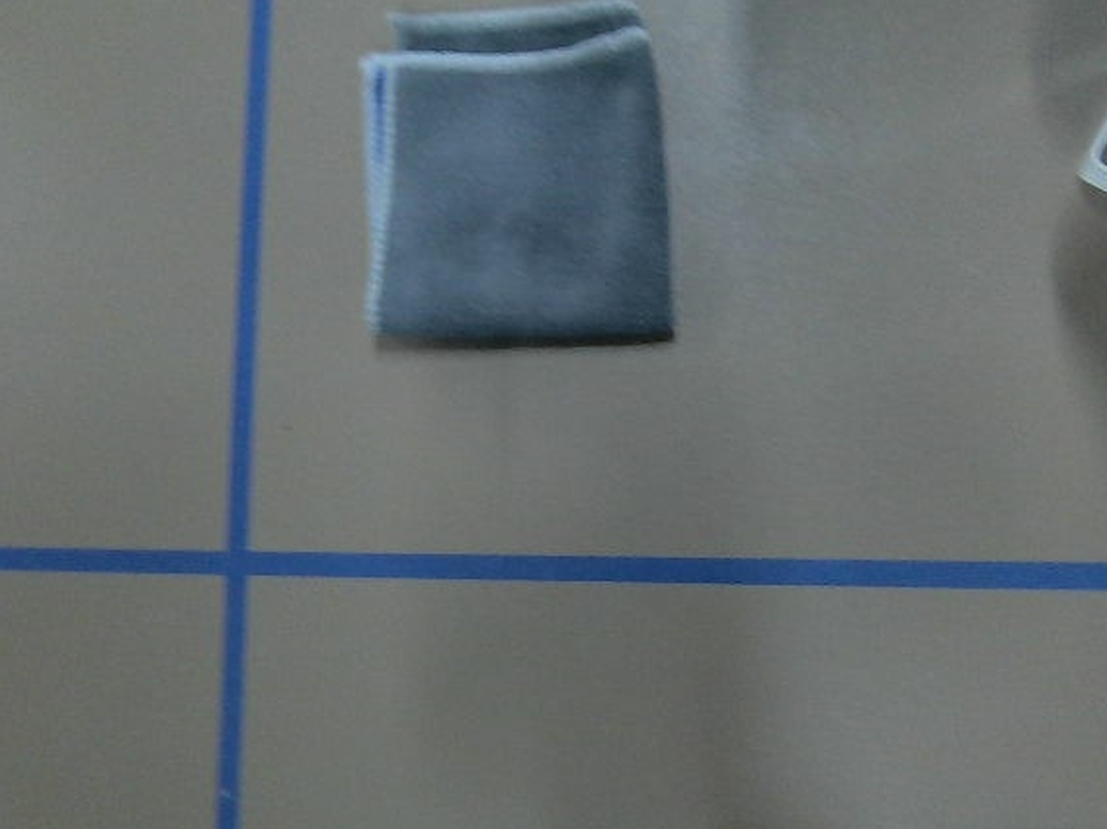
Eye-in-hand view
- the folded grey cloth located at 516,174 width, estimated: 5.4 inches
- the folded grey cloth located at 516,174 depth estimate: 15.7 inches
